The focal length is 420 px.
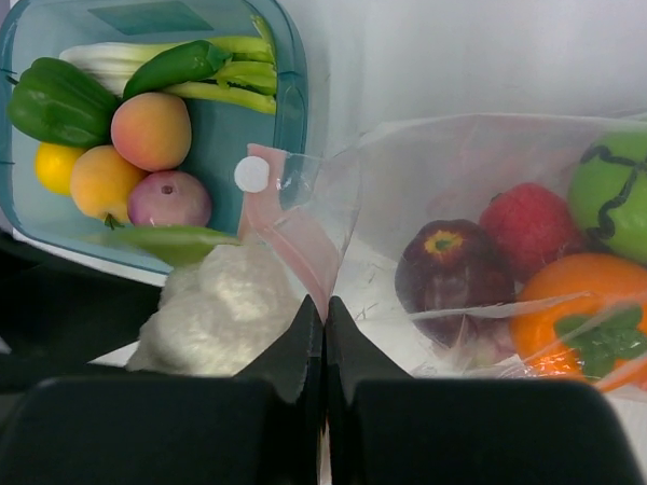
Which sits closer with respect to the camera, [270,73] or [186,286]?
[186,286]

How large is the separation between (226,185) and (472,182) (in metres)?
0.239

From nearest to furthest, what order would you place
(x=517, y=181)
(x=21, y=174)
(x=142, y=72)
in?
(x=517, y=181) → (x=142, y=72) → (x=21, y=174)

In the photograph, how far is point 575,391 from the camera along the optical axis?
3.3 centimetres

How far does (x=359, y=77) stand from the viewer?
1.246 ft

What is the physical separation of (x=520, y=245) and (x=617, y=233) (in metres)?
0.060

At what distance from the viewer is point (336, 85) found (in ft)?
1.275

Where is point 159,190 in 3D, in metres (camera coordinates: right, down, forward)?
(-0.156, -0.050, 0.403)

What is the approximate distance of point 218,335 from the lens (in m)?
0.147

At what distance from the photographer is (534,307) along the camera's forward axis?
269 mm

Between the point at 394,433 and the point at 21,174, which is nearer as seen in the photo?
the point at 394,433

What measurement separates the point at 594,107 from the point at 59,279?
35.8cm

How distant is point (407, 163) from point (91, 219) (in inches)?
13.64

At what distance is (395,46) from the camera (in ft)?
1.199

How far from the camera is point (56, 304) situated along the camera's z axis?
18.0cm

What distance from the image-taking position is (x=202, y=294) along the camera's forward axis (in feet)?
0.525

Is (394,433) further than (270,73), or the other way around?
(270,73)

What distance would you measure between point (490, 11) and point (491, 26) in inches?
0.46

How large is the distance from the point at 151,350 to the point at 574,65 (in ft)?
1.127

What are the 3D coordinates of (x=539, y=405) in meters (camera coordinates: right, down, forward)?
(0.017, 0.013, 0.032)

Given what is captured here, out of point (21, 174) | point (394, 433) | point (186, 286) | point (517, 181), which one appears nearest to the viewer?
point (394, 433)

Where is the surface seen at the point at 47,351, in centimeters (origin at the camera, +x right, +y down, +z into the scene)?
(-12.1, 4.8, 18.5)

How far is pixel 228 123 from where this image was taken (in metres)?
0.433
